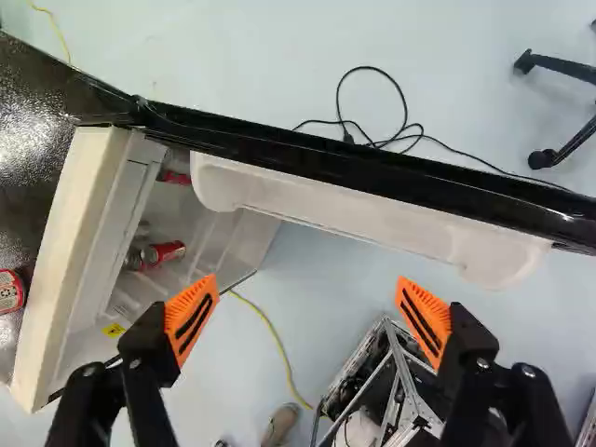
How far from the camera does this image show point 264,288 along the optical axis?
3.512 feet

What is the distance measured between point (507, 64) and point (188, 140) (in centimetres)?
121.9

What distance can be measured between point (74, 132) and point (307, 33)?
1077 mm

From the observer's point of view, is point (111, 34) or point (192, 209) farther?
point (111, 34)

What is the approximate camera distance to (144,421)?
8.1cm

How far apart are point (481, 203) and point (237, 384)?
1343mm

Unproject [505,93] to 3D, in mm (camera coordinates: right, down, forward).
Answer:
(769, -539, 842)

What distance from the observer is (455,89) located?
34.32 inches

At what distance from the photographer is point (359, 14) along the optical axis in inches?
36.04

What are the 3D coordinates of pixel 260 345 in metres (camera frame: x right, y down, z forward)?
(-0.230, 0.555, 1.096)

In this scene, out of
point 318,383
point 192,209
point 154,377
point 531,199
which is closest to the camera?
point 154,377

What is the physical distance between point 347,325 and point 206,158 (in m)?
0.959

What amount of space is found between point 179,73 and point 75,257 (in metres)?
1.222

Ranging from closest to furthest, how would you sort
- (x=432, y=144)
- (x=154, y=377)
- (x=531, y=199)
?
(x=154, y=377) < (x=531, y=199) < (x=432, y=144)

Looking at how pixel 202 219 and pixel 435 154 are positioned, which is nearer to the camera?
pixel 202 219

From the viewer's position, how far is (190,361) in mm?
1178

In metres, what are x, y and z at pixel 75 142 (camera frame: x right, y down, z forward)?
(-0.259, -0.101, 0.243)

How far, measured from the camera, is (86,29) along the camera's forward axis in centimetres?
117.6

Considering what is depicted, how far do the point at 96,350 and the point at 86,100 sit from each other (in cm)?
42.6

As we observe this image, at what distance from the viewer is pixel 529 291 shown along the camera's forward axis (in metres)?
0.871

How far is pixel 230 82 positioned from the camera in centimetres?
104.4

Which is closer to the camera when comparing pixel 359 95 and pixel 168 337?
pixel 168 337

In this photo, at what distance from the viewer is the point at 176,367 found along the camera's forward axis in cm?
12.2
